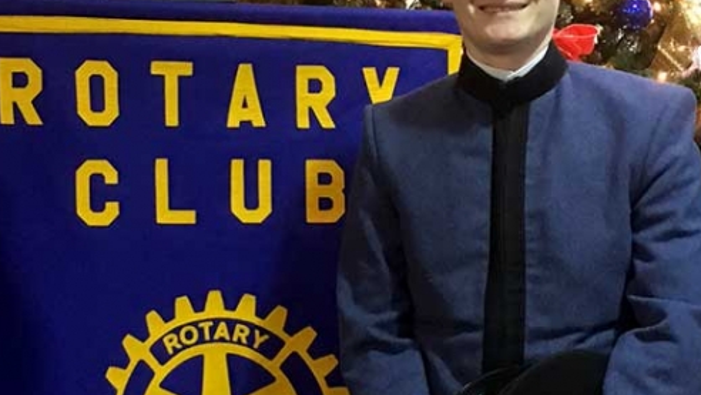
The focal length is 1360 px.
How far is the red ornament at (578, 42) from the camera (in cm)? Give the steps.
Edge pixels: (552, 37), (597, 37)
Physical size: about 8.2 cm
Apparent size = 597 - 552 = 45 px
Depth = focal length * physical size / apparent size = 1360 * 8.2 / 45 = 247.8 cm
